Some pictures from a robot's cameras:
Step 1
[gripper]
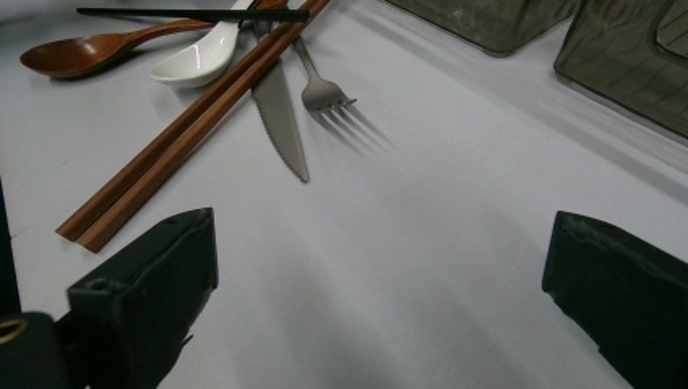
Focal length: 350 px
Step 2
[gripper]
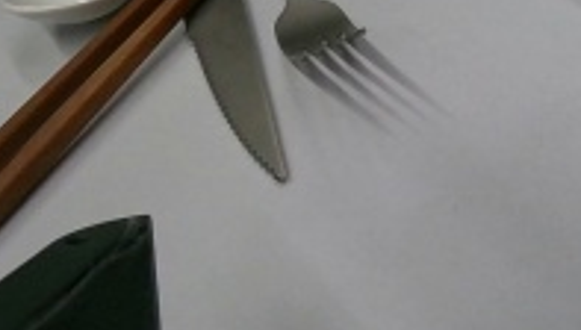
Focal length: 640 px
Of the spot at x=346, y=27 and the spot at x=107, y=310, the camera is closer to the spot at x=107, y=310.
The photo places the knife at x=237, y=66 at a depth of 0.20 m.
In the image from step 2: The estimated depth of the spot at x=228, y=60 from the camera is 0.20 m.
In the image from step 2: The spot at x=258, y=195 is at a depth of 0.17 m.
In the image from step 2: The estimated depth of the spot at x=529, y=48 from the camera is 0.18 m.
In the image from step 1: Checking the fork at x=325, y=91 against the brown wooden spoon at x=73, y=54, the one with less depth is the fork.
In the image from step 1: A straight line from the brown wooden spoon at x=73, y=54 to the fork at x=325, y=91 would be 0.18 m long.
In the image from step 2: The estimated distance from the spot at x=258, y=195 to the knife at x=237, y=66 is 0.05 m.
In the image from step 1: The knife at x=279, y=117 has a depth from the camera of 0.19 m.
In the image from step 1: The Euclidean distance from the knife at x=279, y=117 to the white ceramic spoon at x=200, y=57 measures 0.08 m.
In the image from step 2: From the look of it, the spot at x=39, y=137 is 0.19 m from the camera.
